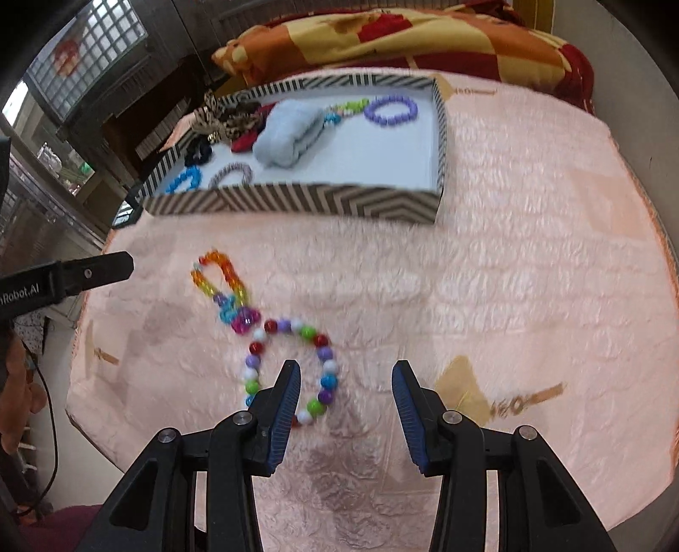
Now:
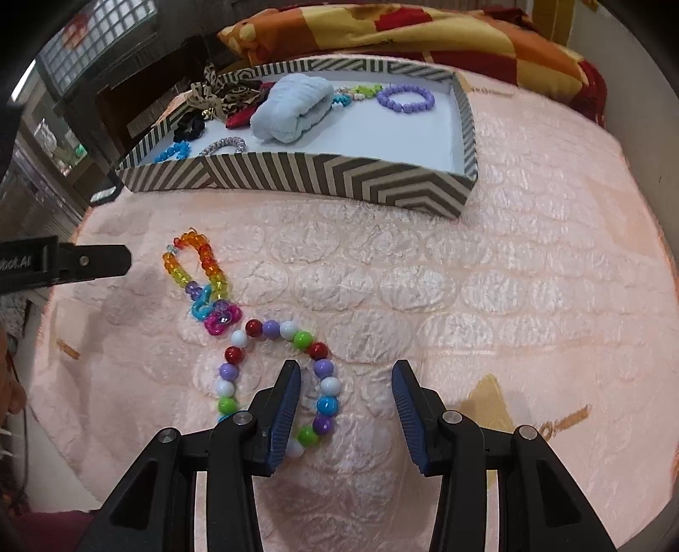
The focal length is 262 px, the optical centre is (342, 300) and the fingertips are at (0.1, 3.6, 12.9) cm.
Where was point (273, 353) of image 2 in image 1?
[286, 344]
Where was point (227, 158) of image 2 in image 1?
[237, 189]
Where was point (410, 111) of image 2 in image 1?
[394, 123]
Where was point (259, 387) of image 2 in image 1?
[274, 374]
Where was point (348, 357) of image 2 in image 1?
[344, 344]
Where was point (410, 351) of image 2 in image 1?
[393, 337]
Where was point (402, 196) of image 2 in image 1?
[384, 210]
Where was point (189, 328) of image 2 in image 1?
[219, 330]
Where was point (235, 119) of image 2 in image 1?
[238, 144]
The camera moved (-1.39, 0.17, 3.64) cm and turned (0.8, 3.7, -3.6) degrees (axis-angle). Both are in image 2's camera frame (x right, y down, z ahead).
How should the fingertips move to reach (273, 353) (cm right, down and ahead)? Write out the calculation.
Match in image 1: (286, 344)
Lens distortion: small
Without the rotation = (286, 344) rotated by (-0.8, -3.7, 3.6) degrees = (265, 344)
Shift in y = 344 - 353 = -9 px, too small to triangulate
Depth by eye ≈ 12.8 cm
Right of the camera = (x - centre x) · depth / focal length = (273 - 342) · 12.8 / 262 = -3.4 cm
Down from the camera = (y - centre y) · depth / focal length = (353 - 300) · 12.8 / 262 = 2.6 cm
Offset = (right, down, depth) - fingertips = (-3.4, 2.6, 12.8) - (0.1, 3.6, 12.9) = (-3.5, -1.0, -0.1) cm
Would the fingertips close on that exact spot? maybe
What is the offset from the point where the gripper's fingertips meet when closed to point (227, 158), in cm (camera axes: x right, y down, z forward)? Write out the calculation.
Match in image 1: (237, 189)
Lens distortion: too large to triangulate
Depth by eye ≈ 14.2 cm
Right of the camera ≈ -7.5 cm
Down from the camera ≈ -9.4 cm
Offset = (right, down, depth) - fingertips = (-7.5, -9.4, 14.2) - (0.1, 3.6, 12.9) = (-7.6, -13.0, 1.3) cm
Would the fingertips close on that exact spot? no
